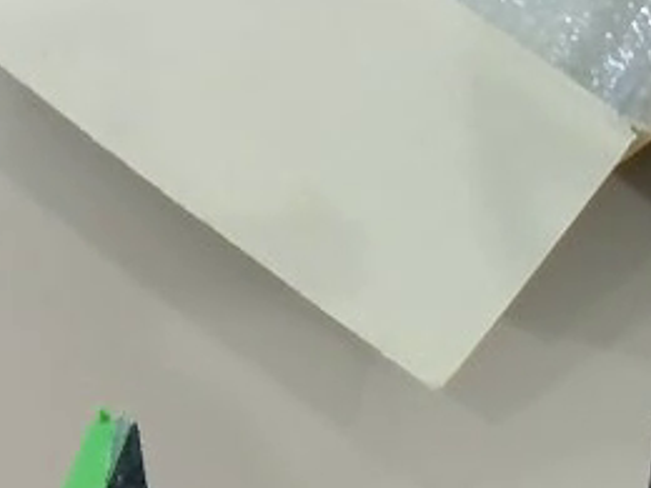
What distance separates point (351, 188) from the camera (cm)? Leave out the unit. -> 34.4
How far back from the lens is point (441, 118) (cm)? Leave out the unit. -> 32.6
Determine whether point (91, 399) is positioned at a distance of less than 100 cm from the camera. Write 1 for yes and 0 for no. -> 1
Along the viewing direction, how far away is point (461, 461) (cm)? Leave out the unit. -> 39.8
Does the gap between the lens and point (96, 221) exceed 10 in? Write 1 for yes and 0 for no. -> 1
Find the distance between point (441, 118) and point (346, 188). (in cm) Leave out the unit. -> 4.6
